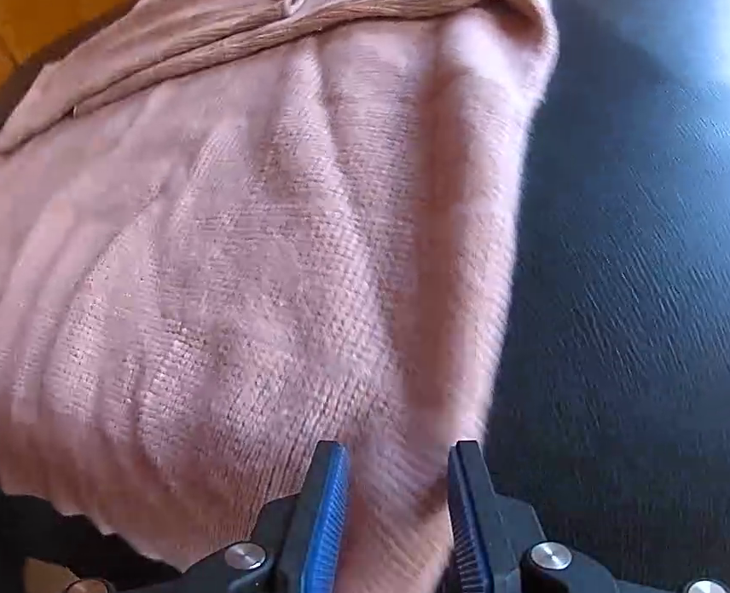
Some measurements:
Less than 13cm from the camera: is that where pixel (724, 71) is? Answer yes or no.

no

Which is closer: pixel (592, 486), pixel (417, 98)?

pixel (592, 486)

Along the viewing direction, how far away is pixel (616, 547)? Roughly is fine.

approximately 11cm

